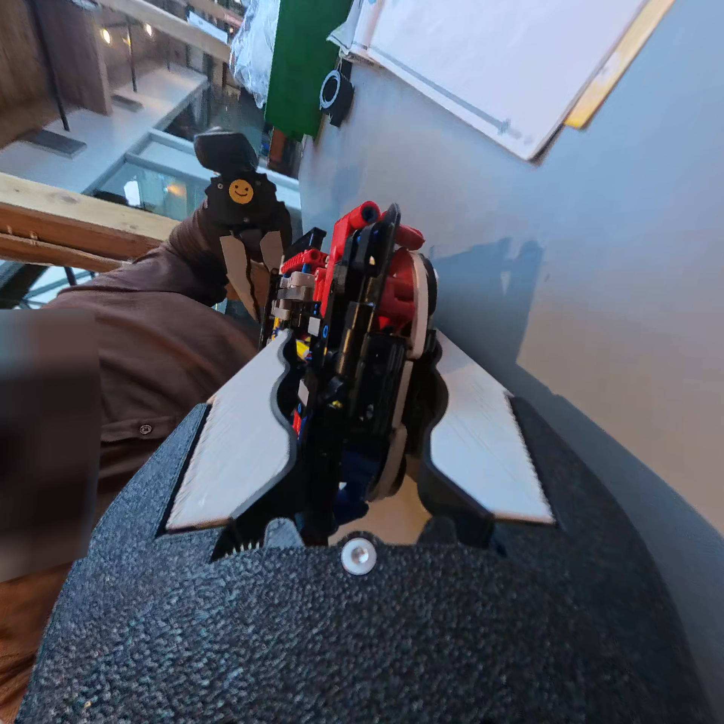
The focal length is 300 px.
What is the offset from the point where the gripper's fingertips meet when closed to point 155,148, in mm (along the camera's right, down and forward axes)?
(-3034, -3137, 4320)

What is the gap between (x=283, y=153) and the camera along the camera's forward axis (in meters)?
0.792

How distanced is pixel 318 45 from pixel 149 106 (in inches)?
262.35

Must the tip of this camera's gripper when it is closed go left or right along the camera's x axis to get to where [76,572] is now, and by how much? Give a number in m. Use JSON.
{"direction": "left", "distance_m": 0.049}

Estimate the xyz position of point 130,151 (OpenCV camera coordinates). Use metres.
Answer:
(-3.131, -2.851, 4.112)

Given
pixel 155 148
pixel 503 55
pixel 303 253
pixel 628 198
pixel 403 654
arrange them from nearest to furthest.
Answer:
pixel 403 654 → pixel 628 198 → pixel 503 55 → pixel 303 253 → pixel 155 148

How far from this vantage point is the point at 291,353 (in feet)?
0.397

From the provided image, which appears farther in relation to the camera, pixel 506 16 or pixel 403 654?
pixel 506 16

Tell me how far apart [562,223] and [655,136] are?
0.029 m

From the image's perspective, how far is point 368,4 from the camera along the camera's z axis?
267mm

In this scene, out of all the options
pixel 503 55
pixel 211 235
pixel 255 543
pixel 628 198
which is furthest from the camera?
pixel 211 235

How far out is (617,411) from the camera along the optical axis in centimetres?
8.4

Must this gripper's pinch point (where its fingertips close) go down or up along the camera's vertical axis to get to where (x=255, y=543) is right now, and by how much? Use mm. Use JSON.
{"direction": "down", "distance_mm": 54}

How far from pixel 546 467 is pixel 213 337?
1.531 feet

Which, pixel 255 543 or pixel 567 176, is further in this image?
pixel 567 176

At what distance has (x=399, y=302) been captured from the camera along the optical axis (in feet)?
0.347

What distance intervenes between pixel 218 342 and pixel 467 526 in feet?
1.502

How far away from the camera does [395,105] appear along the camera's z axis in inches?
10.29

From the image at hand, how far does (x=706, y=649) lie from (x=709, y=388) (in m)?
0.055

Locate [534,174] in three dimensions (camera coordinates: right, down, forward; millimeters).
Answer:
(68, -74, 119)

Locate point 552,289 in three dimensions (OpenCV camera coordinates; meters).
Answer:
(0.067, -0.025, 0.106)

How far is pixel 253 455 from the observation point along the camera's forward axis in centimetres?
7.4

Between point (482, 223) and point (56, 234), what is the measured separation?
4.261 ft

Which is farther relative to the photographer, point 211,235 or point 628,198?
point 211,235

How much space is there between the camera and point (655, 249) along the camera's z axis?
0.080m

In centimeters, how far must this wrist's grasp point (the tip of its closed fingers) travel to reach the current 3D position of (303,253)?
8.1

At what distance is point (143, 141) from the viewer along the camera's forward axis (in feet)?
14.326
